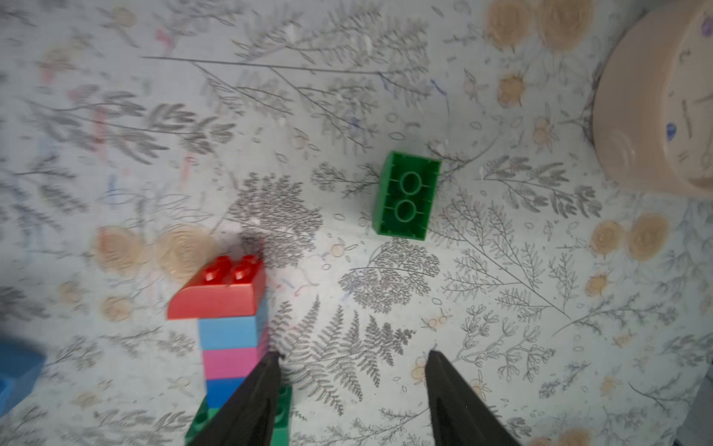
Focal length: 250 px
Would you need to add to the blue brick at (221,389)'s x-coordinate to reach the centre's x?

Yes.

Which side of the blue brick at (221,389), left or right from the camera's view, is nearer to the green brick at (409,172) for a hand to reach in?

Right.

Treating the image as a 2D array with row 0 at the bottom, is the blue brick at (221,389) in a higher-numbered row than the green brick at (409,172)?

No.

